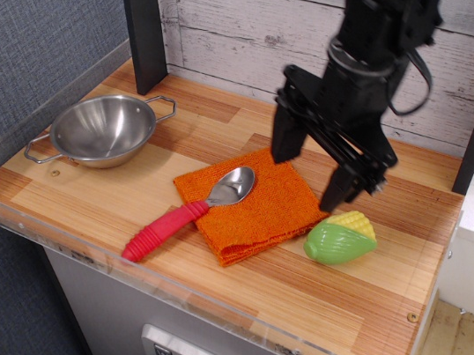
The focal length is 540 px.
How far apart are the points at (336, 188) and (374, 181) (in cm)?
2.6
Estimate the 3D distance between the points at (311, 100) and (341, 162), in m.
0.045
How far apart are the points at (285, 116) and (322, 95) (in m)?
0.038
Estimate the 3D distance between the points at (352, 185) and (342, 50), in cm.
8.5
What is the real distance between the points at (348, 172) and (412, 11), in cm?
10.5
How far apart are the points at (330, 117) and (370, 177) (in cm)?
4.5
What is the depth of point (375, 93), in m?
0.328
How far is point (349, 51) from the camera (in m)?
0.305
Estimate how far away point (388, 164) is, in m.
0.321
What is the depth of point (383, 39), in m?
0.288
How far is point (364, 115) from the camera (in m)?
0.340
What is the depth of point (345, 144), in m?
0.352
